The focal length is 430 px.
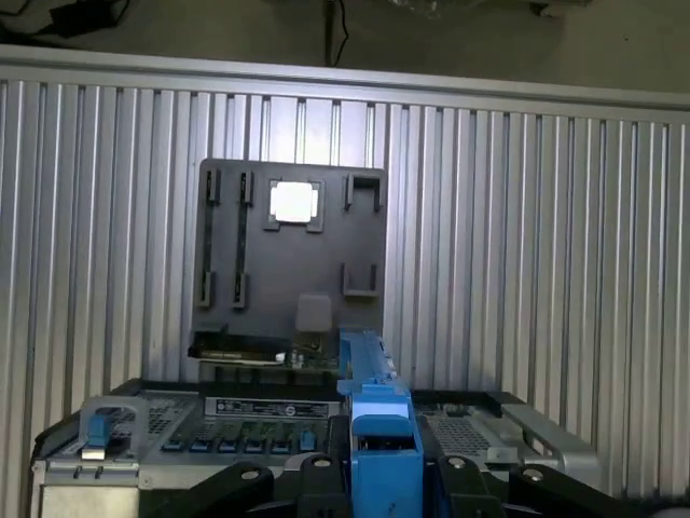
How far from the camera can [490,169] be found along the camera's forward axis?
0.50m

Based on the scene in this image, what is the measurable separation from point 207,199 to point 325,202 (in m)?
0.12

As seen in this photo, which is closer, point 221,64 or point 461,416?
point 461,416

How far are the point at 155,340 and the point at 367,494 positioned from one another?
0.42m

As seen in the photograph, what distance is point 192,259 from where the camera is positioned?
465 mm

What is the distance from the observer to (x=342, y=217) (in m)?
0.47

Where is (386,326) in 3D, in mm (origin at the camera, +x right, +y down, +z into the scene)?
(48, 70, 479)

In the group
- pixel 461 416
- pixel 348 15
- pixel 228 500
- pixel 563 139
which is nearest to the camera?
pixel 228 500

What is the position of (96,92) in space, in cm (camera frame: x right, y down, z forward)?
(-27.1, -18.8, 46.0)

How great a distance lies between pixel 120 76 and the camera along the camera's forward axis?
1.508 ft

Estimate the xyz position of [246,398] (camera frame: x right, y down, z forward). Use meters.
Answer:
(-0.104, 0.142, 0.448)

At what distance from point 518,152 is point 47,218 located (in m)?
0.53

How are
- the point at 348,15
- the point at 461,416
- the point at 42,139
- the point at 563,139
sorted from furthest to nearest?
the point at 348,15 > the point at 563,139 > the point at 42,139 > the point at 461,416

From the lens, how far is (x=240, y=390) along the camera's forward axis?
450mm

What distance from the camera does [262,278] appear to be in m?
0.46

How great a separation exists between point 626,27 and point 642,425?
1542 mm

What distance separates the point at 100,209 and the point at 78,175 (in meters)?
0.05

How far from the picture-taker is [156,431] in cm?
34.9

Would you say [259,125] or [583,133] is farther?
[583,133]

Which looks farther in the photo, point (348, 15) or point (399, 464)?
point (348, 15)

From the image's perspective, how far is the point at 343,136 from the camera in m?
0.48

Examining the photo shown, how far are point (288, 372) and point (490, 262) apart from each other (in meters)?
0.26

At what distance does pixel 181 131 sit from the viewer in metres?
0.47
